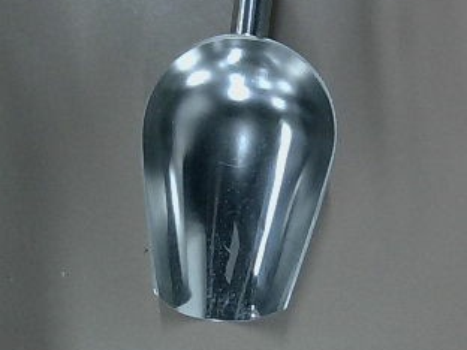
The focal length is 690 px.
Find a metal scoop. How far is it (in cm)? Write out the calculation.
Position in the image: (241, 123)
Edge pixels: (151, 95), (328, 95)
Size in pixels = 328 - 151 = 177 px
Physical size ~ 8.7 cm
Distance = focal length * physical size / size in pixels = 690 * 8.7 / 177 = 33.9 cm
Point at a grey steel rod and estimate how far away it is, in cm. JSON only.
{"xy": [247, 11], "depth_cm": 33.9}
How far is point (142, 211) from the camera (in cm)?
37.6
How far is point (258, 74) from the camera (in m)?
0.34
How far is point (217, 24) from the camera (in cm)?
38.2
